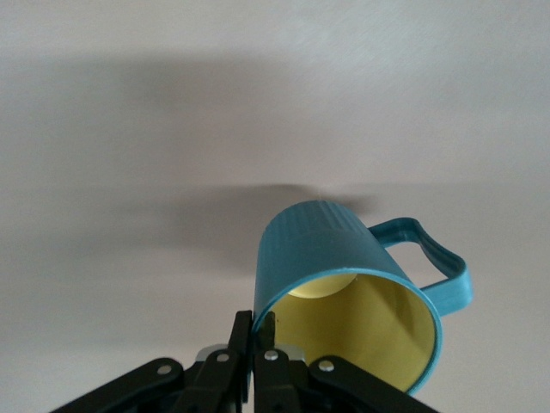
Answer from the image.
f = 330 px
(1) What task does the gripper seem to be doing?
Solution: Gripping a mug by its rim
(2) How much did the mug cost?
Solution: Can't tell from the photo
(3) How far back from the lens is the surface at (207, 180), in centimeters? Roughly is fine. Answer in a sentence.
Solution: I'd estimate 25cm.
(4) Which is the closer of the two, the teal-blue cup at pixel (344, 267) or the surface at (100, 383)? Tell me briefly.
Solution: the teal-blue cup at pixel (344, 267)
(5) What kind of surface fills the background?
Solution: A plain, pale grey surface
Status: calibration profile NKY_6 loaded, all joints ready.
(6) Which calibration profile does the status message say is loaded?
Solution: The loaded calibration profile is NKY_6.
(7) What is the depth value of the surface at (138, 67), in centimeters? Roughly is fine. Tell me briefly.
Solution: Close to 22cm.
